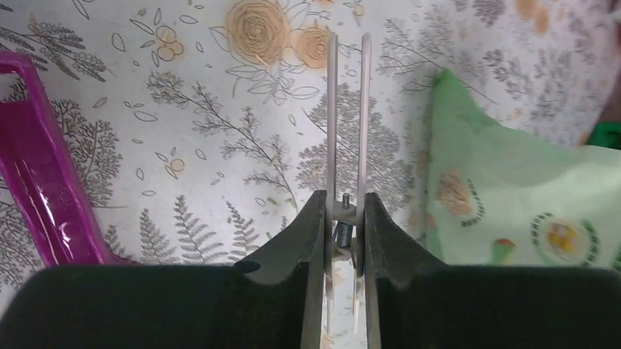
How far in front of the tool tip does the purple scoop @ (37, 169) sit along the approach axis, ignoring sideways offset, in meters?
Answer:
0.012 meters from the fingertips.
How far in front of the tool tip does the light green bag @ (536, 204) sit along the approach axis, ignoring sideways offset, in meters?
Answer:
0.034 meters from the fingertips.
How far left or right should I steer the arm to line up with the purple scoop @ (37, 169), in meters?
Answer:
From here, 0.135 meters to the left.
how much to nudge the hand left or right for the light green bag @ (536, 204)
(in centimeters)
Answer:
I'd say 11.5 centimeters to the right.
